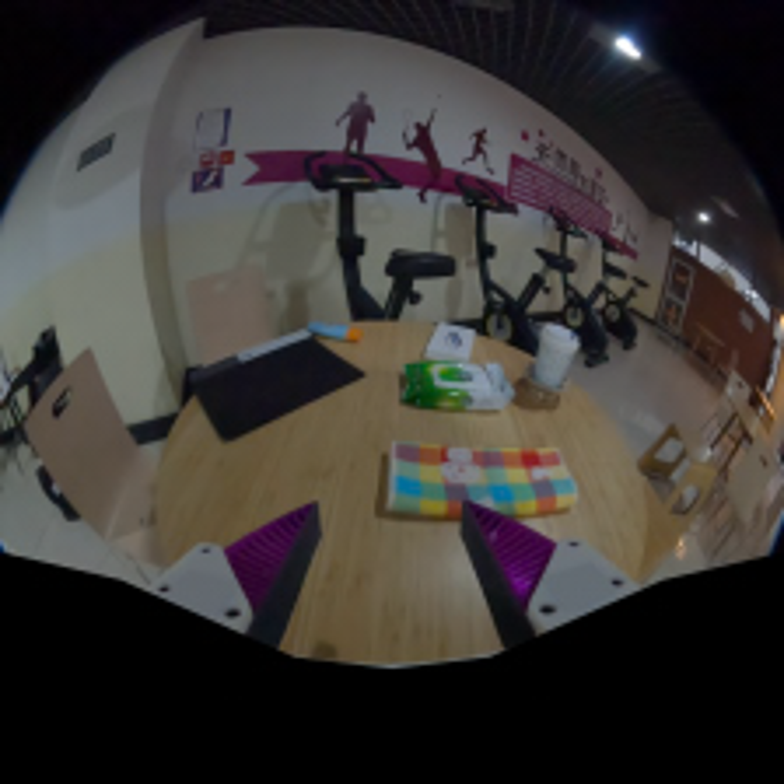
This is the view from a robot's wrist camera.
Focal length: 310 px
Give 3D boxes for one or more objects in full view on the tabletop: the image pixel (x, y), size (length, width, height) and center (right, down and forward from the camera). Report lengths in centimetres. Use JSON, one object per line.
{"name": "colorful checkered cloth", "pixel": [439, 481], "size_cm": [28.1, 11.9, 2.8], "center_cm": [13.6, 13.0, 41.8]}

